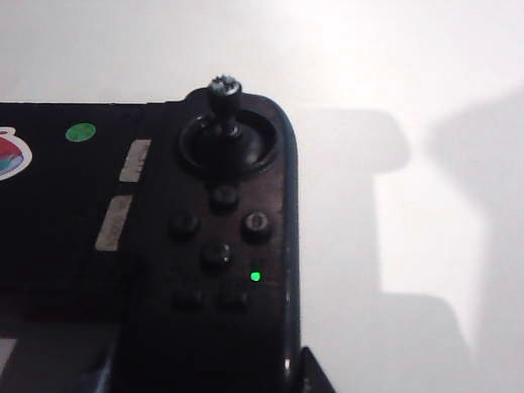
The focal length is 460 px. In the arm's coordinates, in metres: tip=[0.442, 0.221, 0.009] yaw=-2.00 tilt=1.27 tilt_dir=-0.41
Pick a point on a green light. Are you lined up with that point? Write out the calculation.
Green light: pixel (255, 277)
Spot straight below the gripper: (205, 354)
Error right in the image ≈ 0.011 m
Error up in the image ≈ 0.014 m
Image right, in the arm's axes = (cos(yaw), sin(yaw)) = (cos(-2.00), sin(-2.00)) = (-0.416, -0.909)
Image up, in the arm's axes = (-sin(yaw), cos(yaw)) = (0.909, -0.416)
Move = error right × image right + error up × image up = 0.011 × (-0.416, -0.909) + 0.014 × (0.909, -0.416) = (0.008, -0.016) m
Target = tip + move = (0.442, 0.221) + (0.008, -0.016) = (0.450, 0.205) m
Length of the move = √(0.008² + (-0.016)²) = 0.018 m
Lined up (within 0.02 m)? 0.018 < 0.02, so yes
